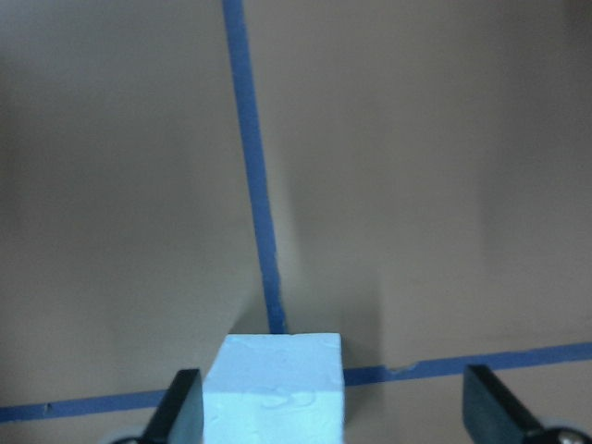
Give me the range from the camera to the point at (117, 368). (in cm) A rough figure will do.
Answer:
24 centimetres
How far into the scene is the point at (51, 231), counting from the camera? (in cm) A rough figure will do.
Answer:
23 centimetres
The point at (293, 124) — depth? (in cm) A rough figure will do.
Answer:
21 centimetres
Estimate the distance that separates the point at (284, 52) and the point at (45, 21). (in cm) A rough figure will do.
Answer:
12 centimetres
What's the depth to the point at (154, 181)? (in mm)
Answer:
221 millimetres
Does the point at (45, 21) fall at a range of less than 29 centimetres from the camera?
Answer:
Yes
